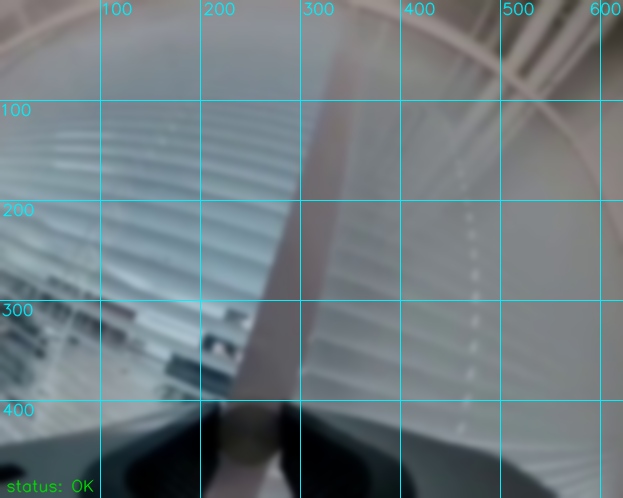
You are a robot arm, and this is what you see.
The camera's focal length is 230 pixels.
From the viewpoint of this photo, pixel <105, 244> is 134 mm away.
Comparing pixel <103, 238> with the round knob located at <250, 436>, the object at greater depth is pixel <103, 238>.
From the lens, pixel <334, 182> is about 139 mm away.
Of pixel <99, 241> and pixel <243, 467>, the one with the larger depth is pixel <99, 241>.
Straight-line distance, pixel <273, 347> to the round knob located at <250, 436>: 42 mm.
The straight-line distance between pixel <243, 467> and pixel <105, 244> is 180 mm.
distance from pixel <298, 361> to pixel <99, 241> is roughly 174 mm
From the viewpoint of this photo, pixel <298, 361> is 98 mm away.
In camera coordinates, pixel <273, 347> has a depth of 97 mm.
